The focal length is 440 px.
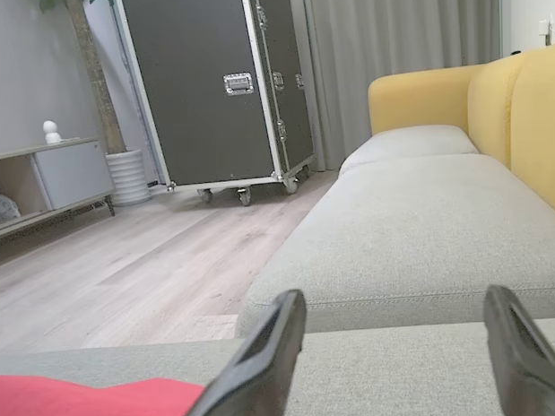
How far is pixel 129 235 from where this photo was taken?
8.444 feet

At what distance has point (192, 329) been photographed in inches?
52.44

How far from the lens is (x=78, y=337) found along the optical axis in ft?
4.70

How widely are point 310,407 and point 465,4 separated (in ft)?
11.64

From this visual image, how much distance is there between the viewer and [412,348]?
363mm

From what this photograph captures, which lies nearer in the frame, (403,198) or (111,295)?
(403,198)

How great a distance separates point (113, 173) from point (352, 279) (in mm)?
2974

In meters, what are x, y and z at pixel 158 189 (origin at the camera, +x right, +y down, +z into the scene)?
(-0.923, -0.131, 3.932)

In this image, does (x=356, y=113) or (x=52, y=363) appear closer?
(x=52, y=363)

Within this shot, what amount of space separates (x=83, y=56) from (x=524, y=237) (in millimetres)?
3311

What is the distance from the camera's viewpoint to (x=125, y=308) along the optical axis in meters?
1.59

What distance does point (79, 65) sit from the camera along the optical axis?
3600 millimetres

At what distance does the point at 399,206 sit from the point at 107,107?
116.87 inches

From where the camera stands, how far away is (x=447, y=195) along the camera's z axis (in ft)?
2.91

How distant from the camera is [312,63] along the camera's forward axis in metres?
3.59

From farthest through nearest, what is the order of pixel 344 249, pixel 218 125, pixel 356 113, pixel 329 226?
1. pixel 356 113
2. pixel 218 125
3. pixel 329 226
4. pixel 344 249

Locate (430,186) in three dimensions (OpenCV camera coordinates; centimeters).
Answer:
(34.5, -5.3, 97.5)

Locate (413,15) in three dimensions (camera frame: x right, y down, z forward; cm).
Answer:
(99.4, -141.5, 328.4)

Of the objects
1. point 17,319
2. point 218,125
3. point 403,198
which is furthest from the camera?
point 218,125

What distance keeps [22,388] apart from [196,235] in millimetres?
2045

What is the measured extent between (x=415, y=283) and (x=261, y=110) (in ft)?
7.18

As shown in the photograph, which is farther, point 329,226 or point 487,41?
point 487,41

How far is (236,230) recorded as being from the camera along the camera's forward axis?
7.633 ft
